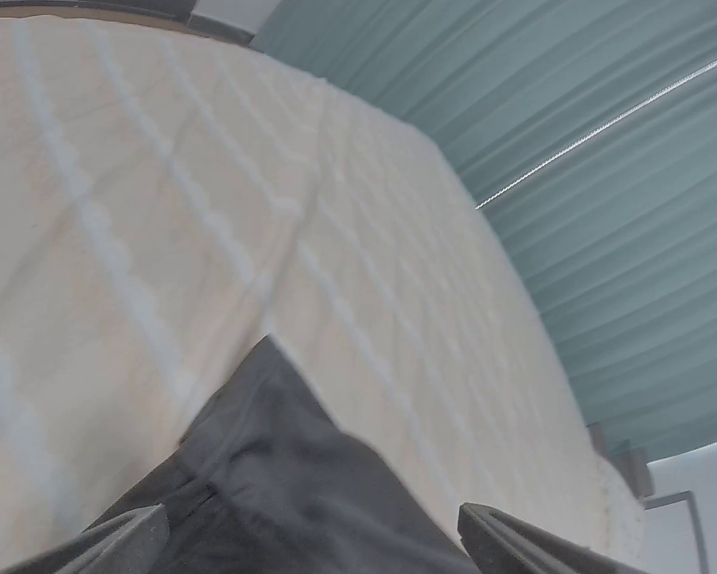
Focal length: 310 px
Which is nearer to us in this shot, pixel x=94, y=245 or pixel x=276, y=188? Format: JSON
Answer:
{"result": "pixel x=94, y=245"}
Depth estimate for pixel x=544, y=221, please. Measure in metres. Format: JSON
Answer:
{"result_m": 1.38}
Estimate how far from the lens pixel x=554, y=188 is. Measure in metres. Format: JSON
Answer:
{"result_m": 1.33}
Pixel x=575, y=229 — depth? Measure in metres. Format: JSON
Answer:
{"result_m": 1.33}
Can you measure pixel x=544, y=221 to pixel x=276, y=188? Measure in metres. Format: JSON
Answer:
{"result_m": 1.45}
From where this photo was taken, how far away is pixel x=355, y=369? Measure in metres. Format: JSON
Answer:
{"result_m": 0.24}
